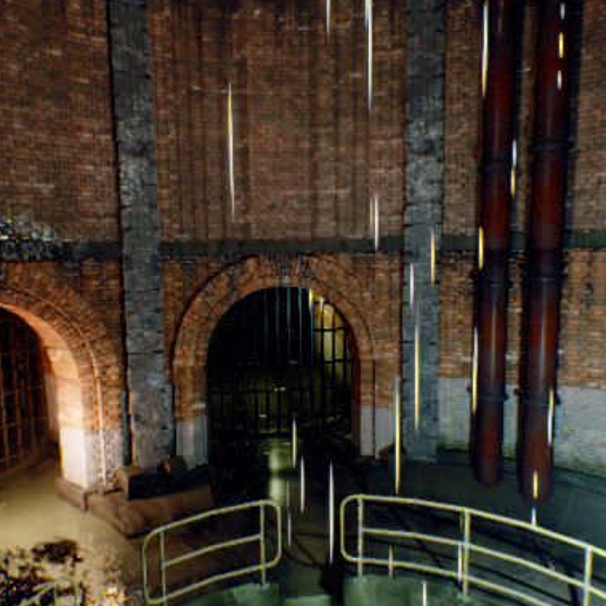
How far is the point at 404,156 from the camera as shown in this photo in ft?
33.4

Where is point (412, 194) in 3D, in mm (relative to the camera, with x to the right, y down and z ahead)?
(2079, -2066, 10032)

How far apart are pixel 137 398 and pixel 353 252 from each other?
5.08 m

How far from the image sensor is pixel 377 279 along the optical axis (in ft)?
34.4

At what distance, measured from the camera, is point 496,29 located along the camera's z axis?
29.5 ft

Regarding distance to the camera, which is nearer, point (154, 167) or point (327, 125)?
point (154, 167)

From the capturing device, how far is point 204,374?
405 inches

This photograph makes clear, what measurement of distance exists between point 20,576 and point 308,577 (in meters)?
4.48

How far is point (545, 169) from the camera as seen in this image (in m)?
8.70

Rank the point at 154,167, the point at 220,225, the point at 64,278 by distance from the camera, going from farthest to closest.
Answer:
the point at 220,225, the point at 154,167, the point at 64,278

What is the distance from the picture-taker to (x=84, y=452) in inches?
364

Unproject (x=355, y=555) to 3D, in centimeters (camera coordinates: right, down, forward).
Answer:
(80, 398, 805)

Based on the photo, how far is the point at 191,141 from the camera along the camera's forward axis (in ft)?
32.1

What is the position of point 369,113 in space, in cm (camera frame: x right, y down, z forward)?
(127, -370, 1020)

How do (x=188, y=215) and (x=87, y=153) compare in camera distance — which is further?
(x=188, y=215)

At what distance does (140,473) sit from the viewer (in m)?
9.19

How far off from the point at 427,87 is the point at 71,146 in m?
6.52

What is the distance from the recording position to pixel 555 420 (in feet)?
31.5

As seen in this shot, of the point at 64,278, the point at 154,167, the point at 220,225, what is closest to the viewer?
the point at 64,278

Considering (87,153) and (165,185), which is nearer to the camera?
(87,153)

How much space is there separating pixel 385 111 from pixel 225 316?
15167 mm

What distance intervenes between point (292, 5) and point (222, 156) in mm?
3176

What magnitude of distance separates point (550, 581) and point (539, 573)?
0.20m
